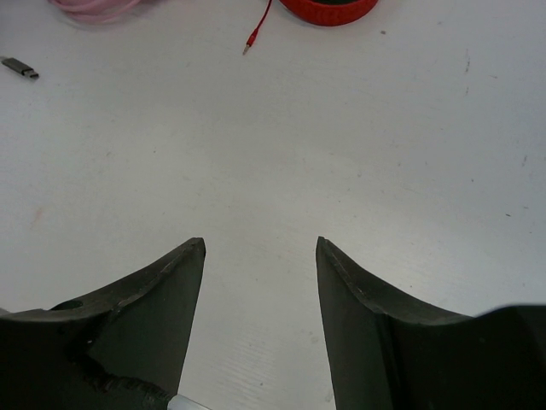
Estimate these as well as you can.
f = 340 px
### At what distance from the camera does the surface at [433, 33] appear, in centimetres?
42.0cm.

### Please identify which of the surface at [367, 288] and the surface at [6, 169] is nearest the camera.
The surface at [367, 288].

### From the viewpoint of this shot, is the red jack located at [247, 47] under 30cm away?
No.

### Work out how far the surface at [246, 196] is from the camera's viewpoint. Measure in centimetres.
38.0cm.

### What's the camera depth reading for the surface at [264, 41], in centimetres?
43.0cm.

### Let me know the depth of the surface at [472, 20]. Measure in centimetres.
42.2cm.

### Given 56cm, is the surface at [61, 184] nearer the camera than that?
Yes.

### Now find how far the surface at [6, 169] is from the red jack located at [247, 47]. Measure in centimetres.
33.5cm.

